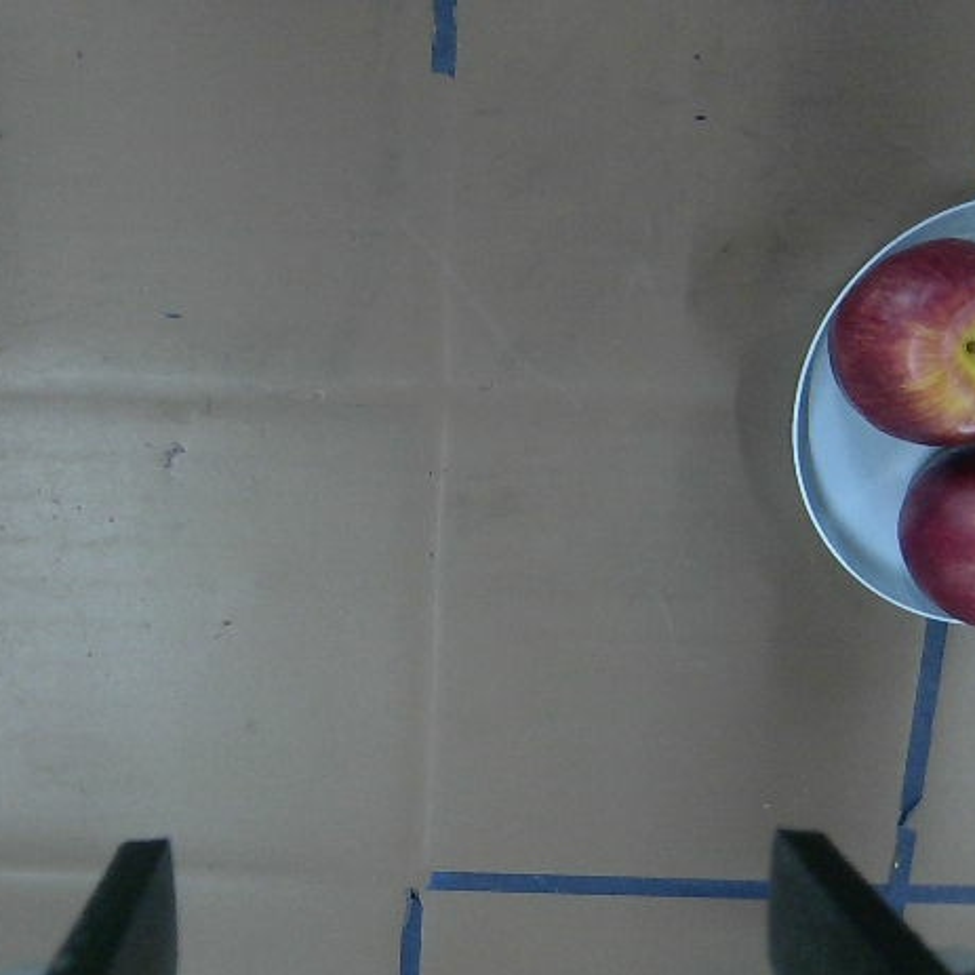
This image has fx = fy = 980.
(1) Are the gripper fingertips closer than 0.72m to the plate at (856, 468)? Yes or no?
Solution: Yes
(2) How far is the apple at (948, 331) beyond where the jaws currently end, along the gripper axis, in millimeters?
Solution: About 211mm, forward only.
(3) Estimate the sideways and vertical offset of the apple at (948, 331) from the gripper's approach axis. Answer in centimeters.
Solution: Go 19.0cm to the right and 10.2cm up.
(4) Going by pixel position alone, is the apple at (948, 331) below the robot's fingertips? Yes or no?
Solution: No.
